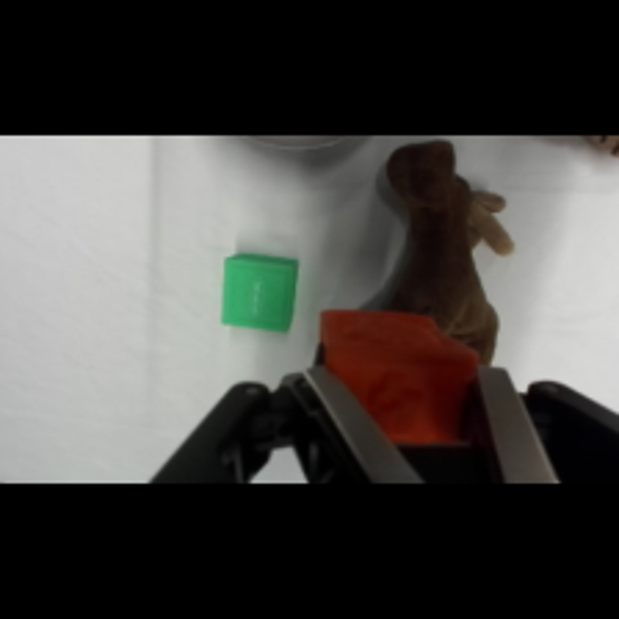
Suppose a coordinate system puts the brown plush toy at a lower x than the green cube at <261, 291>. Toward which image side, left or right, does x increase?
Left.
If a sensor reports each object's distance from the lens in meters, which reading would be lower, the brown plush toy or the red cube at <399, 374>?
The red cube.
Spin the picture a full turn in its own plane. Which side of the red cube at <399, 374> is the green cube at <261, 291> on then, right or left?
Left.
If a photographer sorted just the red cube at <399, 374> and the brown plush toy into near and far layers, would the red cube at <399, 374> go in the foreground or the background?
The foreground.
